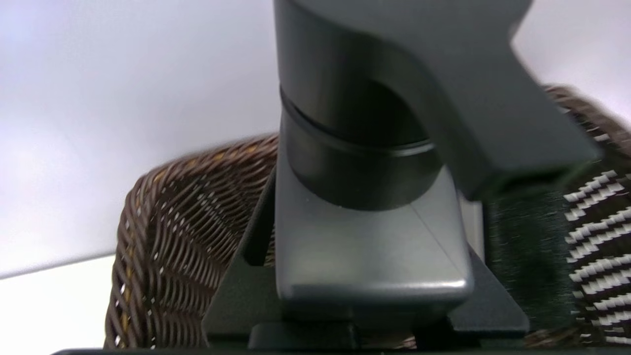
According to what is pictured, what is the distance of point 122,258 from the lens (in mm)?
162

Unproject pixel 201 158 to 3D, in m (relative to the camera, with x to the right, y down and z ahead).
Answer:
(-0.069, -0.013, 0.193)

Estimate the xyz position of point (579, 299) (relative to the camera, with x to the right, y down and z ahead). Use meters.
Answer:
(0.177, 0.080, 0.210)

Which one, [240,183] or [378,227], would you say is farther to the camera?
[240,183]

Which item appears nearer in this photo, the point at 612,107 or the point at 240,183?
the point at 240,183

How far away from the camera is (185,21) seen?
0.447ft

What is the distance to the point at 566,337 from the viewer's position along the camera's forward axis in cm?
20.9

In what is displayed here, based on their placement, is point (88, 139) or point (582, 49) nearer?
point (88, 139)

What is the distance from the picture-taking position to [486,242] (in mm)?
197

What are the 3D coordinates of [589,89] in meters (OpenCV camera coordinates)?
(0.210, -0.069, 0.240)

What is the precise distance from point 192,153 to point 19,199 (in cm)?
11.4

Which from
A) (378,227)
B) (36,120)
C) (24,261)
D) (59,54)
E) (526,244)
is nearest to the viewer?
(378,227)

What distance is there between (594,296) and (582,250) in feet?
0.10

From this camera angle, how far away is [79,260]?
0.897 ft

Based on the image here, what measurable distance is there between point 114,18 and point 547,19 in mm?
222

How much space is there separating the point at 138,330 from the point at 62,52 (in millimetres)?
127

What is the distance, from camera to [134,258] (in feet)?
0.53

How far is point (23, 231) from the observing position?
226 millimetres

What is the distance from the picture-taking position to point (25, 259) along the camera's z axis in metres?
0.25

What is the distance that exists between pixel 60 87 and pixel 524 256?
27.0cm

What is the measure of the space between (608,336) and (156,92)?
301 mm

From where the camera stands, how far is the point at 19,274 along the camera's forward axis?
0.27m

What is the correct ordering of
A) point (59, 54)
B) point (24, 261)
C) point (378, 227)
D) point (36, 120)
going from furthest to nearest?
1. point (24, 261)
2. point (36, 120)
3. point (59, 54)
4. point (378, 227)
